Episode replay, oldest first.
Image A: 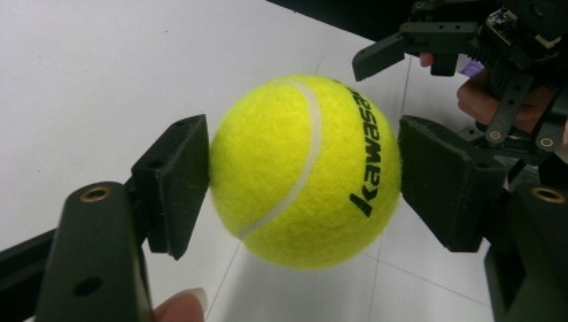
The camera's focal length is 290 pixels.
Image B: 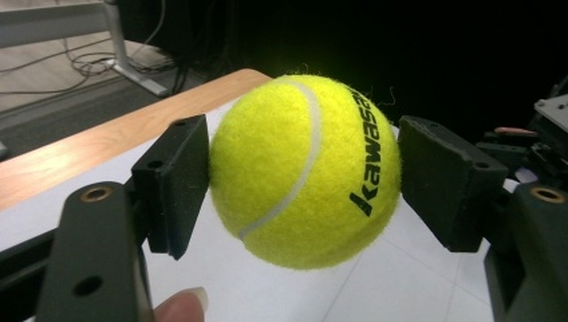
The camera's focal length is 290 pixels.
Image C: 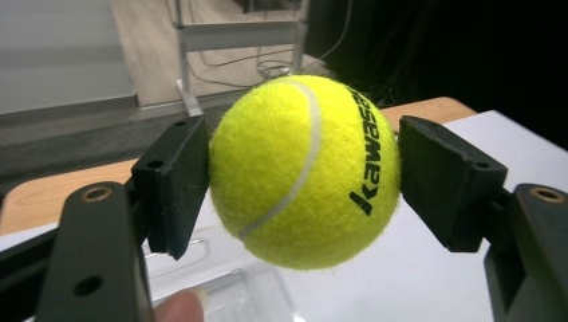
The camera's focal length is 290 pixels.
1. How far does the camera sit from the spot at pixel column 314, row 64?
229 centimeters
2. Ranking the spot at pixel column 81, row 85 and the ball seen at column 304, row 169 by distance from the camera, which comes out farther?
the spot at pixel column 81, row 85
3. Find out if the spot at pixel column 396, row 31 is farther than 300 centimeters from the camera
no
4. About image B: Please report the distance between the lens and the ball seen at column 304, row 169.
7 centimeters
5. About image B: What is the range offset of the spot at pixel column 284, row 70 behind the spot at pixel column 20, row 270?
137 centimeters
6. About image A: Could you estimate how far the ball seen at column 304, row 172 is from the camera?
7 centimeters
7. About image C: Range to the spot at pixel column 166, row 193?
7 centimeters
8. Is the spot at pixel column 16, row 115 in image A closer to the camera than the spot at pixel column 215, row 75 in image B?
yes
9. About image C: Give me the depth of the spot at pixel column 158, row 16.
292 centimeters
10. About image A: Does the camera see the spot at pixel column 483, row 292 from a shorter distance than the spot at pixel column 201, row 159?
no
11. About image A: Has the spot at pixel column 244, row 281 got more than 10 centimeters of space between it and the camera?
yes
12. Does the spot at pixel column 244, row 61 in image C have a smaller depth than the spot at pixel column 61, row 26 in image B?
no
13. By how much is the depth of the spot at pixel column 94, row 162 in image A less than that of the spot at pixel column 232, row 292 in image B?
6 centimeters
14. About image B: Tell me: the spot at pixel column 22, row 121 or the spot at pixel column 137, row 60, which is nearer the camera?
the spot at pixel column 22, row 121
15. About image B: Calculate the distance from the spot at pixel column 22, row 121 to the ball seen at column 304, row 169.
181 centimeters
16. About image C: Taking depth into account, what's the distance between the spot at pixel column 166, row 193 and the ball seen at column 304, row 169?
3 centimeters
